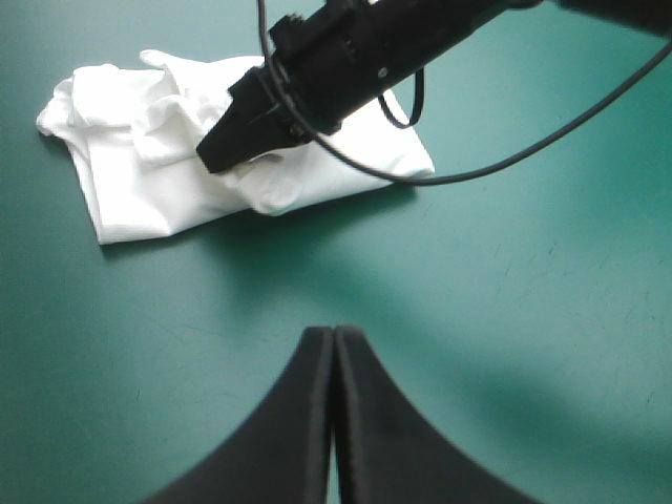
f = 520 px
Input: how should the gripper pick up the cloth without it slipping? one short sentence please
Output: pinch a raised fold firmly between the fingertips and lift slowly.
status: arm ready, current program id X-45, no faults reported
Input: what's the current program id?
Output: it's X-45
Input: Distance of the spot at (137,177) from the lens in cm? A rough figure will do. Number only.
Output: 41
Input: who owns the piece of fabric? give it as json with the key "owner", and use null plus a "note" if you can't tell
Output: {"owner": null, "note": "can't tell from a photo"}
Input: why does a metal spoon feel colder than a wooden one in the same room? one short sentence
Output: metal conducts heat away from your hand faster than wood does.
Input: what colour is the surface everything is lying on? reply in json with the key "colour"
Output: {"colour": "dark green"}
